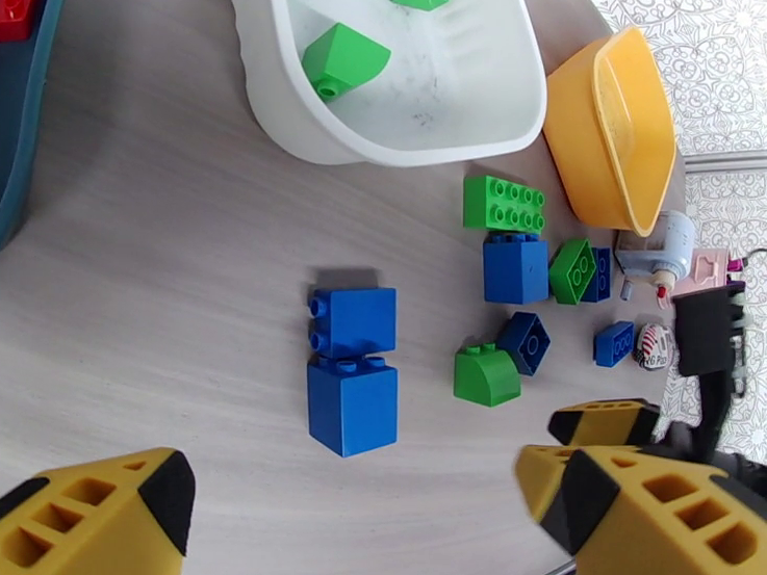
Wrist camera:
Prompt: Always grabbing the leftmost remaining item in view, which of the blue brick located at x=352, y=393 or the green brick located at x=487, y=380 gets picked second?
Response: the green brick

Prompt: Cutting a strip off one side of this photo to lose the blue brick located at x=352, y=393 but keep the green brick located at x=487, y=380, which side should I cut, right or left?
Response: left

